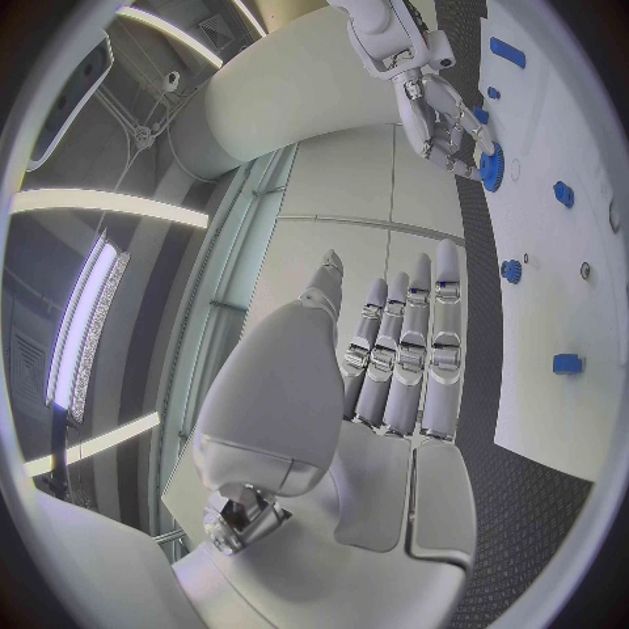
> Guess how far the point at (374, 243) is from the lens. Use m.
0.871 metres
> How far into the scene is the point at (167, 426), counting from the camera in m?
1.217 metres
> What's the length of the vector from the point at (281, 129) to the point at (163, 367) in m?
1.688 metres
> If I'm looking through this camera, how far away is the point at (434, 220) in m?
0.762 metres
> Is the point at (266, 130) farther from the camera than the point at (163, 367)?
no
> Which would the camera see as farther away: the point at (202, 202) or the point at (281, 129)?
the point at (202, 202)
